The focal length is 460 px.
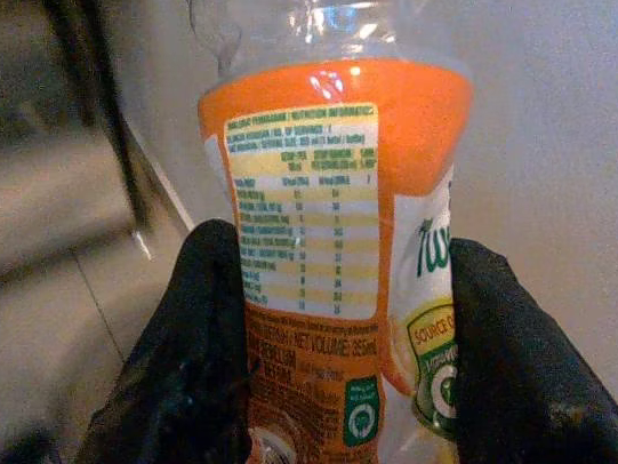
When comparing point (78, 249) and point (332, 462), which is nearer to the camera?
point (332, 462)

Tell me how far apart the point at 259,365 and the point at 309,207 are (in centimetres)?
2.6

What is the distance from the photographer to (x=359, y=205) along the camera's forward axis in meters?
0.064

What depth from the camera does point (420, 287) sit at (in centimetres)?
7.0

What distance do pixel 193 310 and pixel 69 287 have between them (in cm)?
86.2

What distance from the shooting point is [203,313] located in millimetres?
67

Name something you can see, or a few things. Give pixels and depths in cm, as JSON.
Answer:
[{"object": "plastic bottle", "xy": [339, 253], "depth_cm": 6.6}]

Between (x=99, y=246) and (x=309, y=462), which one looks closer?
(x=309, y=462)

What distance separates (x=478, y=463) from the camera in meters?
0.069

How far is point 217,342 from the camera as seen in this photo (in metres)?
0.066

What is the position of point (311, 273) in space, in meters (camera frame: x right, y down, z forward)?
(0.000, 0.006, 0.067)

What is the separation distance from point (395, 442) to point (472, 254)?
3.3 centimetres

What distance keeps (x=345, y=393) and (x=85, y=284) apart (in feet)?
2.827

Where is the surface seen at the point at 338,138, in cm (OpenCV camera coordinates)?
(0.4, -1.3, 6.2)

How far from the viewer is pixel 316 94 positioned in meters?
0.062

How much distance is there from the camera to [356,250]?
2.58 inches

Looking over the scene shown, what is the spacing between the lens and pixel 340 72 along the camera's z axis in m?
0.061
